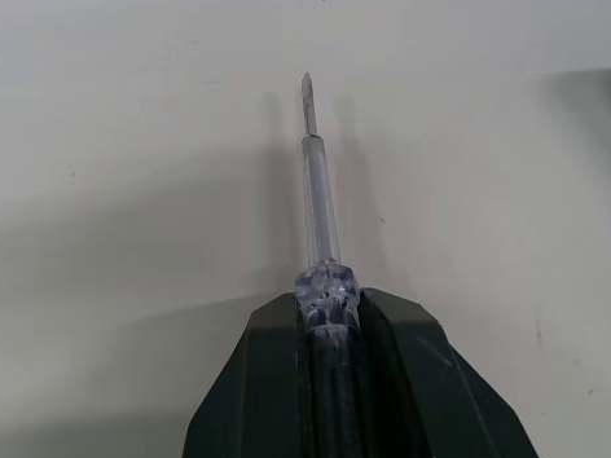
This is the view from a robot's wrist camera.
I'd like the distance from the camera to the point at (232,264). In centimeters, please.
About 11.9 cm.

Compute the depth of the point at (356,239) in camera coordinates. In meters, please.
Maybe 0.124 m.

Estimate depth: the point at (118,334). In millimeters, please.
Close to 106 mm.

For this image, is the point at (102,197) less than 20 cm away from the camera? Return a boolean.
True

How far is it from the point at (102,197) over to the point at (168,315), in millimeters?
Around 39 mm, point to point.

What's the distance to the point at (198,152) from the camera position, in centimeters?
Estimated at 13.8 cm.

